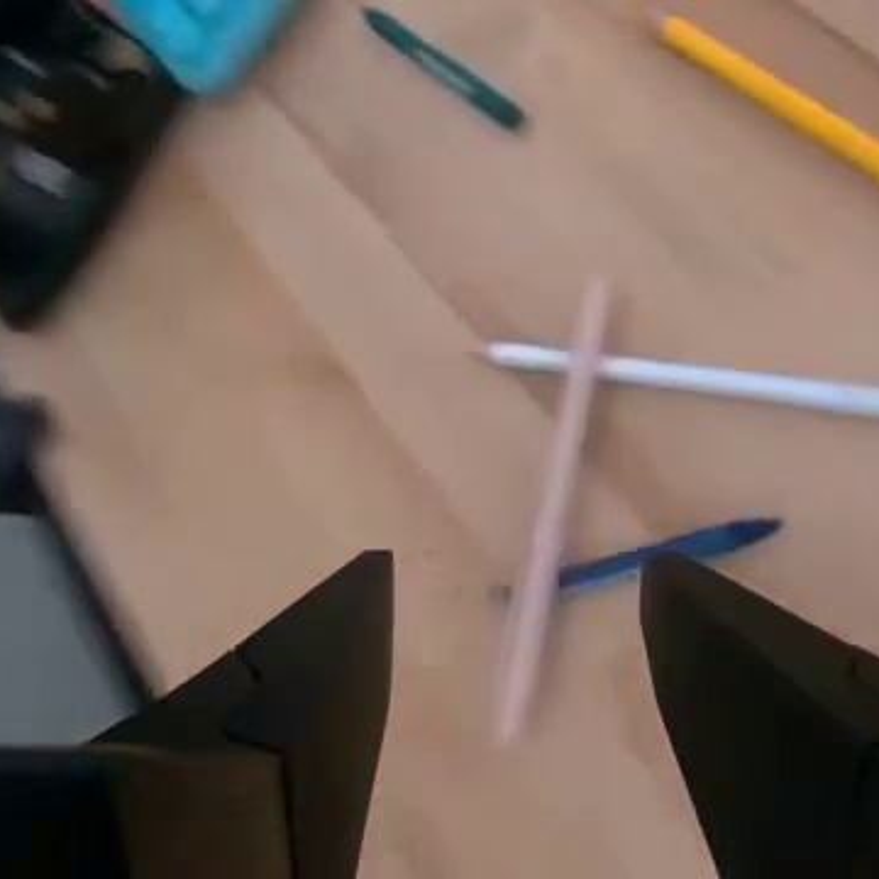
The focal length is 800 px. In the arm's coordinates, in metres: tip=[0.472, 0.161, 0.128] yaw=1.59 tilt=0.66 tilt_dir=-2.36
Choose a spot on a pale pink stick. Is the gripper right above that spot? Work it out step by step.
Pale pink stick: at (553, 499)
Spot straight below the gripper: (712, 549)
Offset right in the image ~ -0.048 m
Offset up in the image ~ 0.015 m
Image right, in the arm's axes = (cos(yaw), sin(yaw)) = (cos(1.59), sin(1.59)) = (-0.019, 1.000)
Image up, in the arm's axes = (-sin(yaw), cos(yaw)) = (-1.000, -0.019)
Move = offset right * image right + offset up * image up = -0.048 * (-0.019, 1.000) + 0.015 * (-1.000, -0.019) = (-0.014, -0.048) m
New position = tip + move = (0.472, 0.161) + (-0.014, -0.048) = (0.458, 0.113) m
Length of the move = sqrt((-0.014)**2 + (-0.048)**2) = 0.050 m
Lined up (within 0.02 m)? 0.050 >= 0.02, so no
